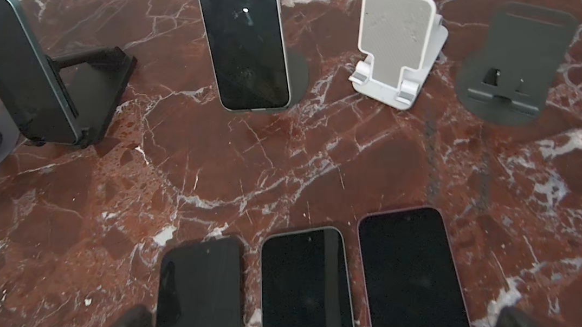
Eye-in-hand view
**State whether the black stand at [503, 79] lies to the right or left of the white stand at [402, 34] as seen in the image.**
right

**Is it true that advancing the gripper 120 mm would make its fingertips overshoot the black stand at [503, 79]?**
no

